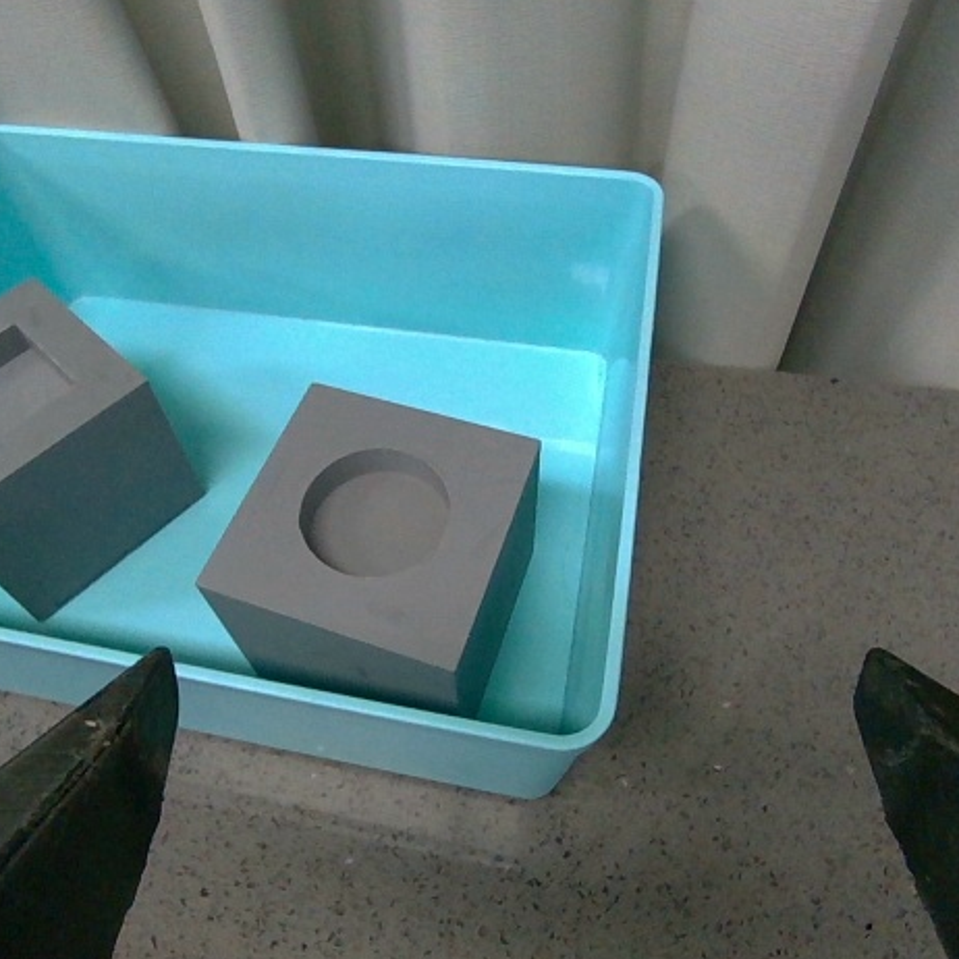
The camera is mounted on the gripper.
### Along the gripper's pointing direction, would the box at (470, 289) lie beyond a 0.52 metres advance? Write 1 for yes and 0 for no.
0

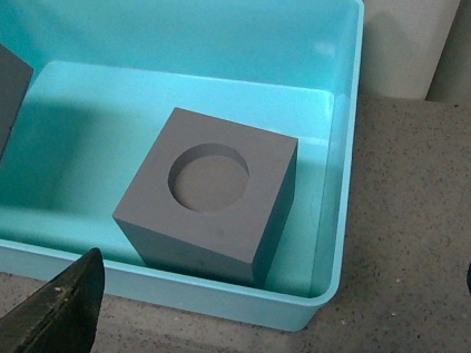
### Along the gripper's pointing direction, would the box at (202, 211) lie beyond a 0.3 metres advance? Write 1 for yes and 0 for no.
0

